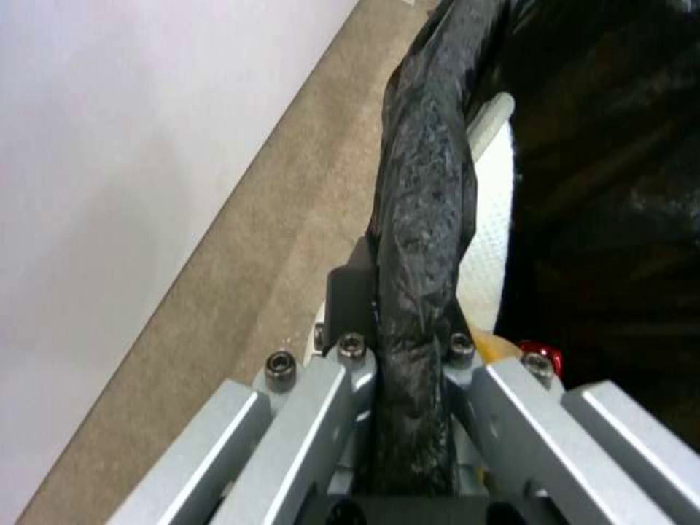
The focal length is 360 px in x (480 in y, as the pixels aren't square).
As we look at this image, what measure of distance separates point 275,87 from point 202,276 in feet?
1.01

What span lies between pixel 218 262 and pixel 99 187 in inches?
10.05

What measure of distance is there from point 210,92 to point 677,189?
50.0 centimetres

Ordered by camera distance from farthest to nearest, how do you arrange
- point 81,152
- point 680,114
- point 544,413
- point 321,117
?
1. point 321,117
2. point 81,152
3. point 680,114
4. point 544,413

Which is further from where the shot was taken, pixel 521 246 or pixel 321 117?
pixel 321 117

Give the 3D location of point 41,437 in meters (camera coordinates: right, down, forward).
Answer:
(-0.357, 0.154, 0.411)

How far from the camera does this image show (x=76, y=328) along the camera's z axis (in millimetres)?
406

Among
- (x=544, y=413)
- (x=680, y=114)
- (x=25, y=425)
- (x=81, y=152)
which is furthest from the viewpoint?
(x=25, y=425)

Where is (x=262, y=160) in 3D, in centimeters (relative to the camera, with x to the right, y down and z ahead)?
(-17.7, -15.4, 73.0)

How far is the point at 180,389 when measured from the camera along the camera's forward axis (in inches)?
20.34

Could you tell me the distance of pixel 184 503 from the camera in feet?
0.21

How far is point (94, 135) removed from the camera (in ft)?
1.11

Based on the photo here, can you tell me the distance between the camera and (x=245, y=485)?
2.49 inches

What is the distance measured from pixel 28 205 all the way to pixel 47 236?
34 millimetres

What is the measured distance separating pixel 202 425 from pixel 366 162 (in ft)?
2.44

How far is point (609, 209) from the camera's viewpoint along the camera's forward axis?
0.590ft

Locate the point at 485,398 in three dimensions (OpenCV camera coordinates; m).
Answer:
(0.033, 0.025, 0.087)

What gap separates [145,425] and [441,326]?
520 millimetres

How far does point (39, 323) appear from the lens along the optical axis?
356 millimetres

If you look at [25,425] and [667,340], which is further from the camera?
[25,425]

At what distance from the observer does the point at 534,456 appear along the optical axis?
2.83 inches

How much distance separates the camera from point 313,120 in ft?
2.67

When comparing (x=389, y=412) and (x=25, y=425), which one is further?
(x=25, y=425)
